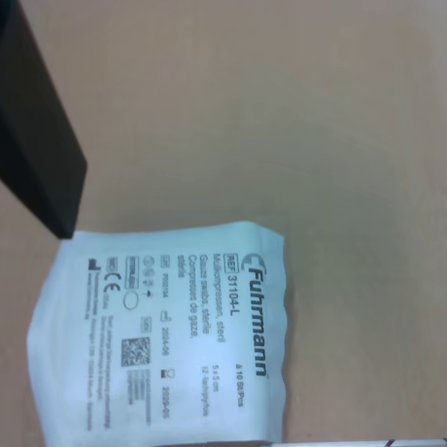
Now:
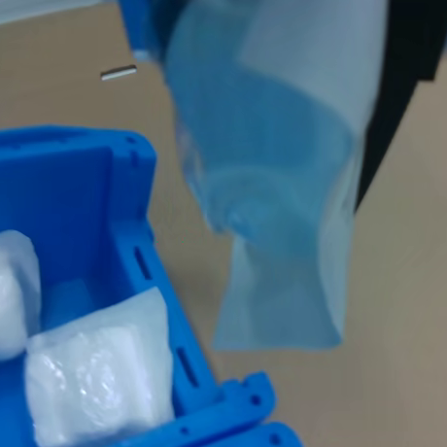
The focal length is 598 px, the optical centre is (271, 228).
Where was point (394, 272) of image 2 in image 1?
[83, 68]
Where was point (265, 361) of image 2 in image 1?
out of view
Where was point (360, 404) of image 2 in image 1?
out of view
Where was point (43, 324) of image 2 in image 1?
out of view
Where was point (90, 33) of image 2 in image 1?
out of view
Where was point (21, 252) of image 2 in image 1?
out of view
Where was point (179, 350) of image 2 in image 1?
out of view
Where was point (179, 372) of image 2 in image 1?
out of view
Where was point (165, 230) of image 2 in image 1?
out of view
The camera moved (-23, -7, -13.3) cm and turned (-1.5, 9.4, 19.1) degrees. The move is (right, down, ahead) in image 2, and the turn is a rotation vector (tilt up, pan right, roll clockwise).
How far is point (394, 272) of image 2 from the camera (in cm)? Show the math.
In image 1: (83, 68)
Lens distortion: small
With the camera's turn undone = (83, 68) rotated by (1.5, -9.4, -19.1) degrees = (-81, 132)
Disparity in x = -81 - 394 = -475 px
Pixels from centre = -81 - 271 = -352 px
Depth = (focal length * move right - pixels from centre * move ahead) / disparity = (598 * (-23) - (-352) * (-13.3)) / (-475) = (-13754 - 4681.6) / (-475) = -18435.6 / (-475) = 38.8 cm
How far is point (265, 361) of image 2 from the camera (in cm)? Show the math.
In image 1: out of view, so can't triangulate
Depth by eye ~ 35.3 cm
